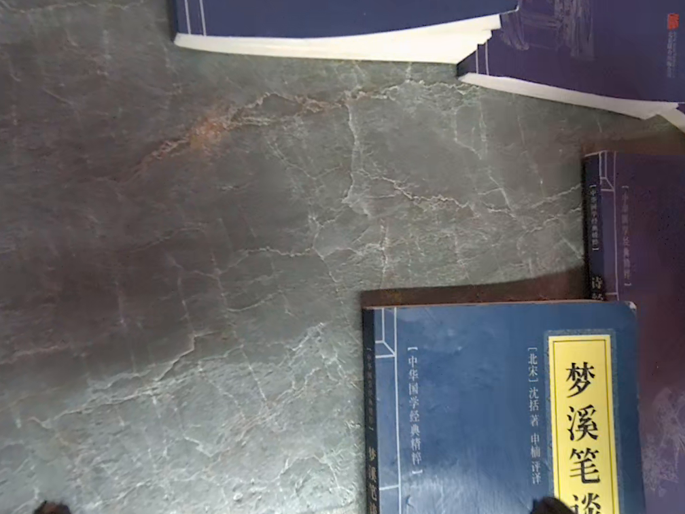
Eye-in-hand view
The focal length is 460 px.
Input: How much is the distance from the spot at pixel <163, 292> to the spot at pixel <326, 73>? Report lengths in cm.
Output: 10.7 centimeters
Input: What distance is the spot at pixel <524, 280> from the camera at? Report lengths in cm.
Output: 23.3 centimeters
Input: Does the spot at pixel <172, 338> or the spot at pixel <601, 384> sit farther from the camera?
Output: the spot at pixel <601, 384>
